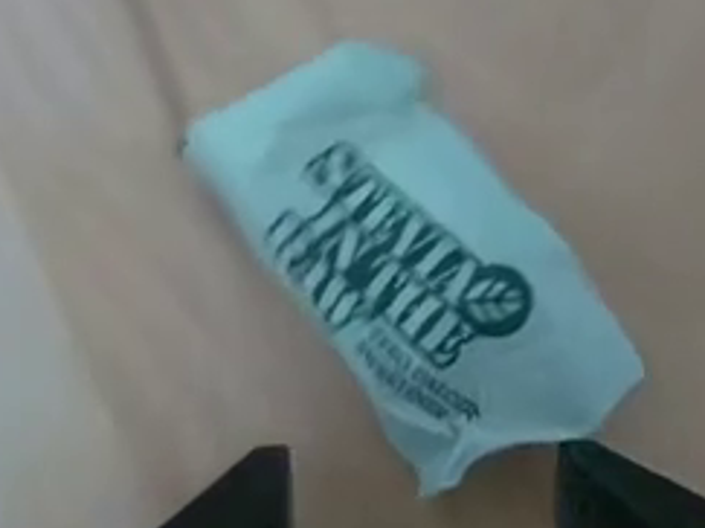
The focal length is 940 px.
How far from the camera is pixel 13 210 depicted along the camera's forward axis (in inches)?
4.94

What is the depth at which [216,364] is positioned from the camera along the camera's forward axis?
4.72 inches

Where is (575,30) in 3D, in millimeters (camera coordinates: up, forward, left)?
(30, 125, -29)

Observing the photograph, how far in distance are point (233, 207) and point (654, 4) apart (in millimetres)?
61

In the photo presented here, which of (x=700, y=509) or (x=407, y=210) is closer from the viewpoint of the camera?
(x=700, y=509)

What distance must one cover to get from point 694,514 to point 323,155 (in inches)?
2.37

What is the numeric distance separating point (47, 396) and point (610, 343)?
0.07 meters

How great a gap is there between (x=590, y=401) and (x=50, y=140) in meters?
0.08

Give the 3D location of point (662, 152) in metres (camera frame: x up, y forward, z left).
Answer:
(0.014, 0.121, -0.040)

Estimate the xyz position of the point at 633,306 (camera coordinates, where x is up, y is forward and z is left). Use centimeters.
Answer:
(-0.5, 11.8, -3.5)

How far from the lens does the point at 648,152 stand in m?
0.12

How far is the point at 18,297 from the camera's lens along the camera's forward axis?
12.3 cm

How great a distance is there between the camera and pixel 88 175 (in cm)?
12.6

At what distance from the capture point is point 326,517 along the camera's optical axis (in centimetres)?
11.5

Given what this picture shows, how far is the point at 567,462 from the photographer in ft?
0.33

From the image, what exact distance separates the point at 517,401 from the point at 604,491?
0.073 ft

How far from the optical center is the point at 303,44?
0.13 metres

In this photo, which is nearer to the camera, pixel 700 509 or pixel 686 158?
pixel 700 509

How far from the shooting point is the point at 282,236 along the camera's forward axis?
11.6 centimetres

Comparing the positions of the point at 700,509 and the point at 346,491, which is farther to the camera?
the point at 346,491

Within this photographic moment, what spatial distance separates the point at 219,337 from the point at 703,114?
0.07m
